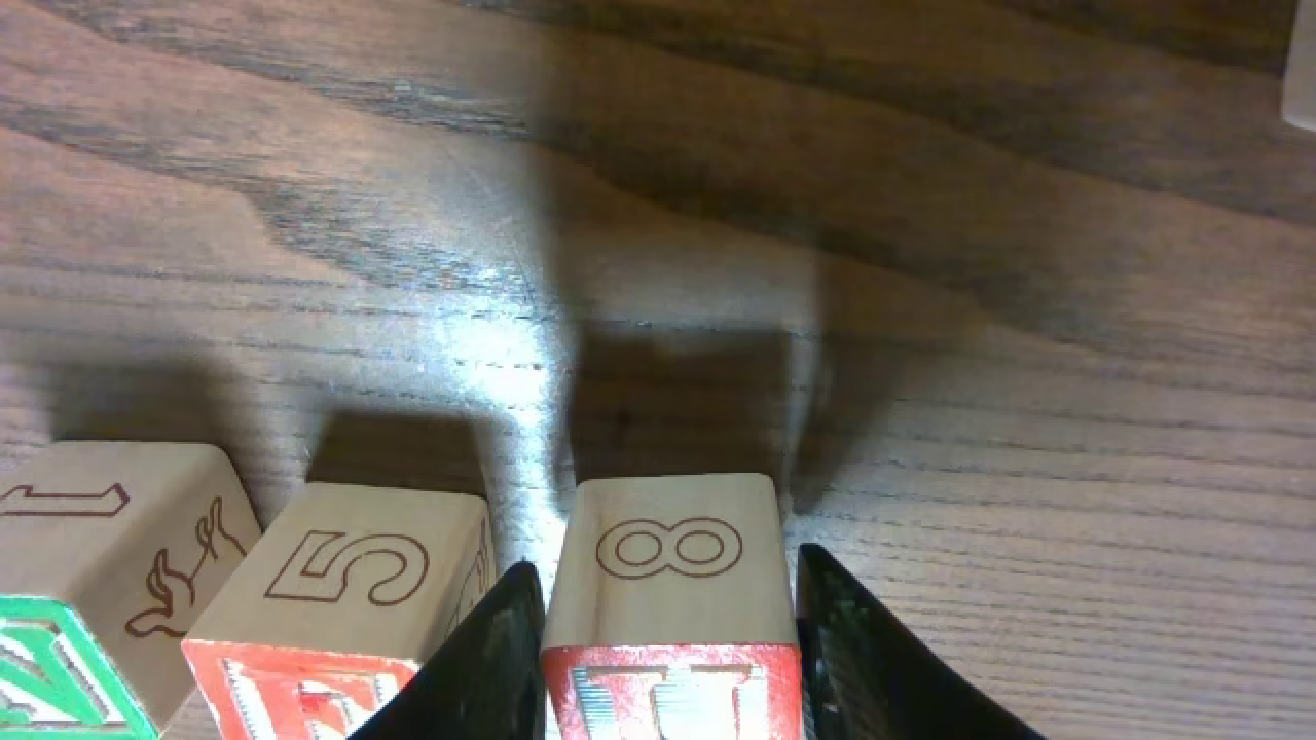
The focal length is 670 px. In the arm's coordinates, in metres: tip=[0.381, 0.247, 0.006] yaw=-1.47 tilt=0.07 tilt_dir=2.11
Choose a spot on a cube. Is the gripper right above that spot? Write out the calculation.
Cube: pixel (130, 531)
Going straight down, the gripper lands at: (649, 611)
Error right in the image ≈ -0.068 m
Error up in the image ≈ 0.015 m
Image right, in the arm's axes = (cos(yaw), sin(yaw)) = (cos(-1.47), sin(-1.47)) = (0.101, -0.995)
Image up, in the arm's axes = (-sin(yaw), cos(yaw)) = (0.995, 0.101)
Move = error right × image right + error up × image up = -0.068 × (0.101, -0.995) + 0.015 × (0.995, 0.101) = (0.008, 0.069) m
Goal = tip + move = (0.381, 0.247) + (0.008, 0.069) = (0.389, 0.316) m
Length of the move = √(0.008² + 0.069²) = 0.069 m
Lined up (within 0.02 m)? 0.069 ≥ 0.02, so no
